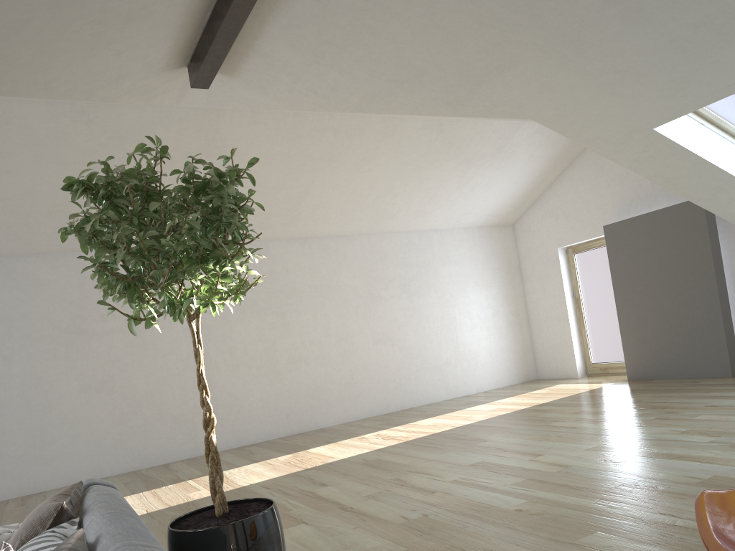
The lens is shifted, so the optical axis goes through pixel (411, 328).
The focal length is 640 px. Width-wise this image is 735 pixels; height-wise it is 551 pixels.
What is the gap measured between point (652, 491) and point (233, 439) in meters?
6.13

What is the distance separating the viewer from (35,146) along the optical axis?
6.07 metres

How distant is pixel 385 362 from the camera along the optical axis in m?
9.76

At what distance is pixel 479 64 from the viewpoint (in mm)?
4758

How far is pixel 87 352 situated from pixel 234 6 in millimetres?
5074

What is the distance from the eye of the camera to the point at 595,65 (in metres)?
4.55

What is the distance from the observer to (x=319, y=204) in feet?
28.2

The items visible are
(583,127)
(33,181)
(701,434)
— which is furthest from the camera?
(33,181)

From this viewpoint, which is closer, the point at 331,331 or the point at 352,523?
the point at 352,523

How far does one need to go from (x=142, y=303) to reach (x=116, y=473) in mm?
6256

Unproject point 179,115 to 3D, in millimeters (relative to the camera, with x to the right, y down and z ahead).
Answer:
(-2307, -2115, 6340)

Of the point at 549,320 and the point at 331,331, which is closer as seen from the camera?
the point at 331,331

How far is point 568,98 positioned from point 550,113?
268 mm

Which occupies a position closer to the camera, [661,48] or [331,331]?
[661,48]

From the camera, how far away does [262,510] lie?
2.53m

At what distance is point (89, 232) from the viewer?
2.18 m

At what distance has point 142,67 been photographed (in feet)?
16.2

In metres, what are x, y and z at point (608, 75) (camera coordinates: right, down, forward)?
(1.43, -1.84, 4.64)

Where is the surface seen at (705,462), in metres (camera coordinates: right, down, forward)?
(1.93, 0.88, 4.18)

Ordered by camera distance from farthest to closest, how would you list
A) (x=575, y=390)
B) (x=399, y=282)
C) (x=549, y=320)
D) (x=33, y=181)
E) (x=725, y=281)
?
(x=549, y=320) → (x=399, y=282) → (x=575, y=390) → (x=725, y=281) → (x=33, y=181)

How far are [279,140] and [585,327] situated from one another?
5781 millimetres

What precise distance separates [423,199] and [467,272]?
175 centimetres

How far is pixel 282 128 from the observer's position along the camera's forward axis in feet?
23.0
